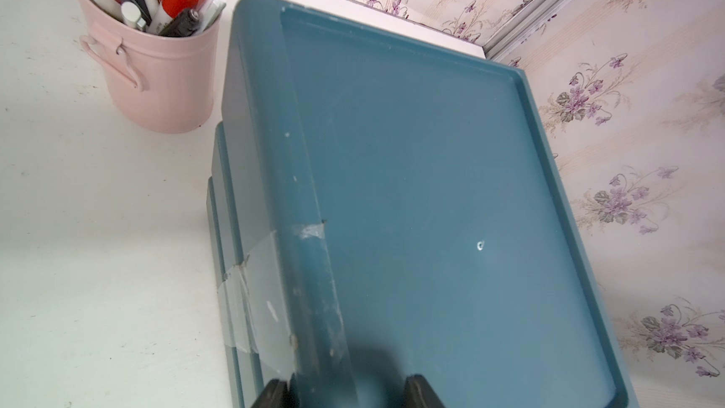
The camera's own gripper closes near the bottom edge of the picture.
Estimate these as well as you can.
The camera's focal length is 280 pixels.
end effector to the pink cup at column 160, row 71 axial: 18.1 centimeters.
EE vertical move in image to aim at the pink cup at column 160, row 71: Up.
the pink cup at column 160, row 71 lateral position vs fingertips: Left: 14.3 centimeters.
